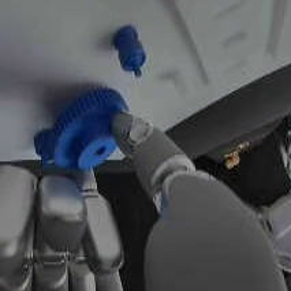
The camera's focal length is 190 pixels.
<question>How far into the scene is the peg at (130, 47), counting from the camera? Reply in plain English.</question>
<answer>The peg at (130, 47) lies at roughly 0.090 m from the camera.</answer>
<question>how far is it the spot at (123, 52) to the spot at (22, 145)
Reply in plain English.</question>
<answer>The actual distance between the spot at (123, 52) and the spot at (22, 145) is close to 0.107 m.</answer>
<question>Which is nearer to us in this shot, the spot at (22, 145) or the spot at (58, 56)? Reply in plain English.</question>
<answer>Of the spot at (22, 145) and the spot at (58, 56), nearest the camera position is the spot at (58, 56).</answer>
